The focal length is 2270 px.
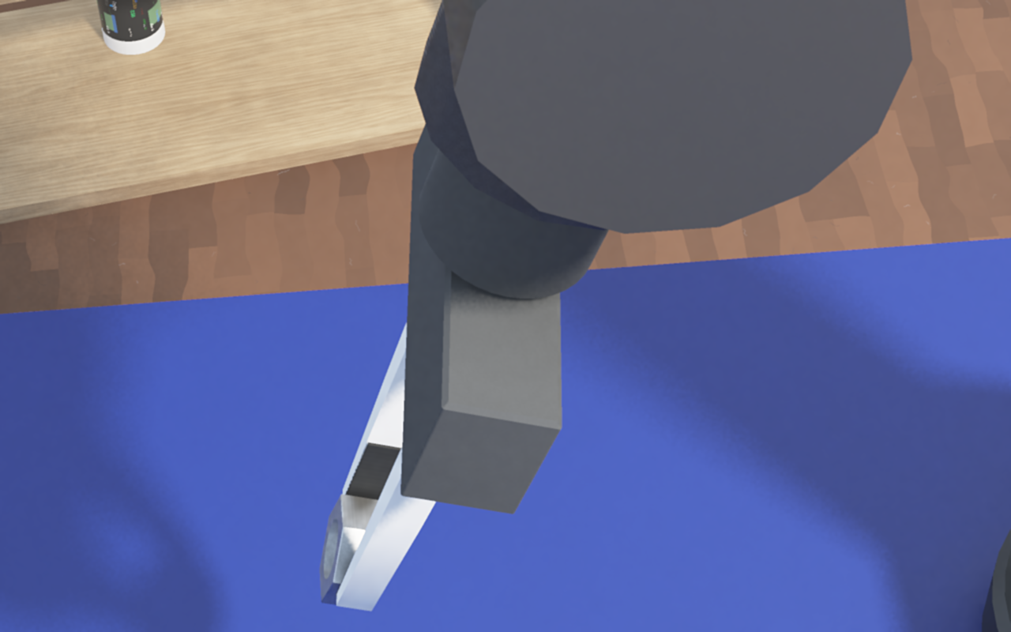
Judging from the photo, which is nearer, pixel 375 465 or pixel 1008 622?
pixel 375 465

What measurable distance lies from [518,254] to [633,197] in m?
0.07

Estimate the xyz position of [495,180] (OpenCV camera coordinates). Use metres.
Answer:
(-0.002, -0.033, 0.560)

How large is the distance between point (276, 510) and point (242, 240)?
969mm

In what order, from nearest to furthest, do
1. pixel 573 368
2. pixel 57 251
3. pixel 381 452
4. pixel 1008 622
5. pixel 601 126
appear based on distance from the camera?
pixel 601 126 < pixel 381 452 < pixel 1008 622 < pixel 573 368 < pixel 57 251

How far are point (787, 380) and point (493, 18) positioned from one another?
0.50 meters

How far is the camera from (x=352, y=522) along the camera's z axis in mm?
747

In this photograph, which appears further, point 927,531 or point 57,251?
point 57,251

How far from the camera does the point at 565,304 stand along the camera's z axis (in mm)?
985

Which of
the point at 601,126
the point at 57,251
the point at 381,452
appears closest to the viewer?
the point at 601,126

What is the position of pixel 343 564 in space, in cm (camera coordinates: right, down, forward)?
(-5.3, 8.2, 74.4)

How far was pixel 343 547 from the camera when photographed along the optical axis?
0.74 m

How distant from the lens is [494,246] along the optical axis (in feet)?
1.95

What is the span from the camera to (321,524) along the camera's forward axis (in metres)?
0.91

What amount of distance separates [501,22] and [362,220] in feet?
4.59

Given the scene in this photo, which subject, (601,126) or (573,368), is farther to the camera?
(573,368)

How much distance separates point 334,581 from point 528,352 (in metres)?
0.17

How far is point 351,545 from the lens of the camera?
745mm

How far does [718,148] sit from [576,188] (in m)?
0.03

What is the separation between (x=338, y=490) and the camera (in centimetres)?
92.0

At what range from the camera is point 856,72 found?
505mm

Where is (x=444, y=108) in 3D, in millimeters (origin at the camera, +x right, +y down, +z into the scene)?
(-15, -51, 560)

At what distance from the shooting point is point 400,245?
6.100ft
